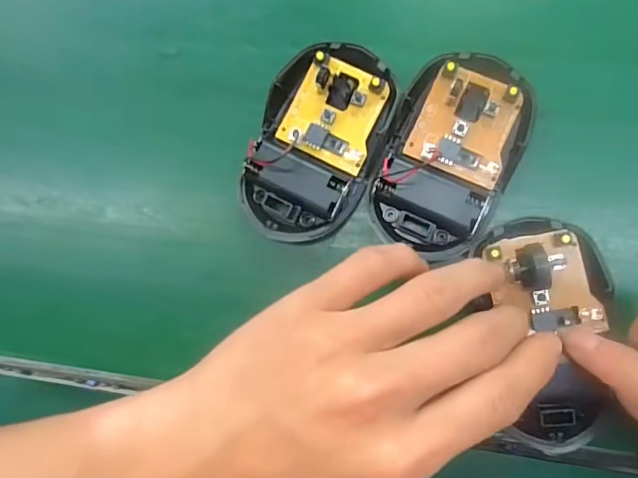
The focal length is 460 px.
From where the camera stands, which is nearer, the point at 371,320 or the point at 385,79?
the point at 371,320

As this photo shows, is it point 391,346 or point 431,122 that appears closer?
point 391,346

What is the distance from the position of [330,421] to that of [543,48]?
1.16 meters

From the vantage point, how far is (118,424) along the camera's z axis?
6.48 inches

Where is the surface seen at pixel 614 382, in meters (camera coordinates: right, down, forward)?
(0.111, 0.054, 0.164)

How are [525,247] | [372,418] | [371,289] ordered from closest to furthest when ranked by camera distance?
[372,418] → [371,289] → [525,247]

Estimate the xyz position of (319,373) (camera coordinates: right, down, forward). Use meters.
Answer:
(0.001, 0.042, 0.145)

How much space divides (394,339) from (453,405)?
0.03 meters

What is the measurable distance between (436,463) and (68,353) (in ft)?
2.78

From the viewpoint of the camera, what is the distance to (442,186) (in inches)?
8.10

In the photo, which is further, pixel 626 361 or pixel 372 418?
pixel 626 361

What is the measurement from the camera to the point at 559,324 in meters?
0.19

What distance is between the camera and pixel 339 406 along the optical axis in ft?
0.46

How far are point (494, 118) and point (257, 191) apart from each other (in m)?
0.12

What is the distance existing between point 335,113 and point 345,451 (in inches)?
5.88

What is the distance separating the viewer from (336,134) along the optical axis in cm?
22.2

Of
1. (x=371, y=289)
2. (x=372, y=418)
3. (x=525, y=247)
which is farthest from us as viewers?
(x=525, y=247)

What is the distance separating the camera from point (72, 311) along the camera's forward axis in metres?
0.83

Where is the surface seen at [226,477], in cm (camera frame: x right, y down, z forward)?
(-2.9, 7.7, 15.1)

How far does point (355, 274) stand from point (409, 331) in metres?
0.03

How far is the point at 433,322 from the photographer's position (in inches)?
6.08

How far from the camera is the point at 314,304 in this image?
0.16 metres

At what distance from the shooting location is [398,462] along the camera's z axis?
137 mm
